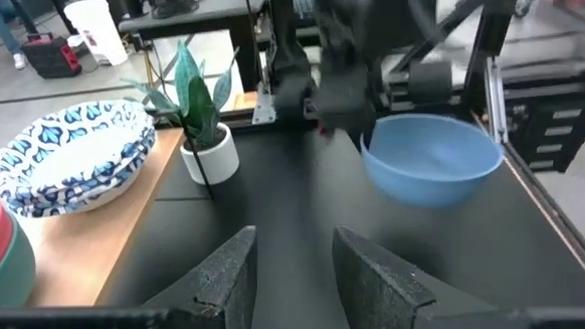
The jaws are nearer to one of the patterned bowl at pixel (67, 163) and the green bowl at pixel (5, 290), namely the green bowl.
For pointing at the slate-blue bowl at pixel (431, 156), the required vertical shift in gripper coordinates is down.
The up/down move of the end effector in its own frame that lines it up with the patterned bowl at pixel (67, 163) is 0.067 m down.
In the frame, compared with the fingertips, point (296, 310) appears lower.
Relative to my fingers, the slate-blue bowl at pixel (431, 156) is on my right.
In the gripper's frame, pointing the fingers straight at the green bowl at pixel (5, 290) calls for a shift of 0.217 m left and 0.111 m down.
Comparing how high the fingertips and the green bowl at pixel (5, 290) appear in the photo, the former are higher.
